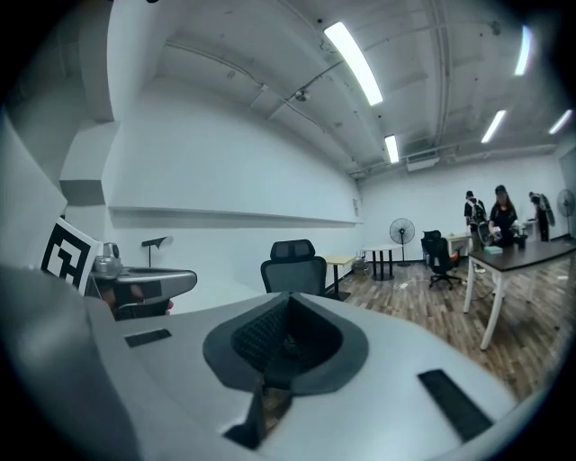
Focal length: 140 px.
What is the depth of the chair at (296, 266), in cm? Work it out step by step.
True span: about 51.0 cm
Edges: (261, 265), (326, 268)
Apparent span = sqrt((326 - 261)^2 + (268 - 265)^2) = 65 px
Depth = focal length * true span / apparent span = 140 * 51.0 / 65 = 109.8 cm
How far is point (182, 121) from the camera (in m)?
0.909
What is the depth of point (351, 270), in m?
3.436
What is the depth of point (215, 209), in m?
1.150
